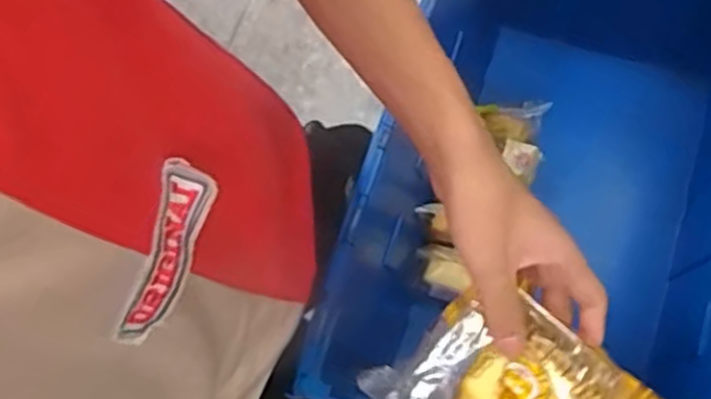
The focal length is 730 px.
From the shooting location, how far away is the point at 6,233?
10.42 inches

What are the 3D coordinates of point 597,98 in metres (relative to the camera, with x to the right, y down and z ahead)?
(0.357, -0.148, 1.016)

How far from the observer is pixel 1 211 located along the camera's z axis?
0.26 m

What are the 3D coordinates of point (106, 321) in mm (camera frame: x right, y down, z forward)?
(-99, 50, 340)

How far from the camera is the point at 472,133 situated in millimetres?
417

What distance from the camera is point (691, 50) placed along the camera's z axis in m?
0.90

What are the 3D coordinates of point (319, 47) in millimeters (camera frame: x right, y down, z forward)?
(-63, -342, 1670)

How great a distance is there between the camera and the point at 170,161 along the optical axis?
0.36 m

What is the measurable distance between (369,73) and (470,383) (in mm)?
194

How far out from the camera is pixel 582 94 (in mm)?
1028

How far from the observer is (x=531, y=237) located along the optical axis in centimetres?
41.1

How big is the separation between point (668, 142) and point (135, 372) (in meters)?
0.81

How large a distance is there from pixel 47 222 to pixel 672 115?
879 mm

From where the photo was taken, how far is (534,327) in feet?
1.41

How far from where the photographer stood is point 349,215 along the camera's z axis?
2.441ft

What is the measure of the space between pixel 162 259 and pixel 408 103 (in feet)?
0.53
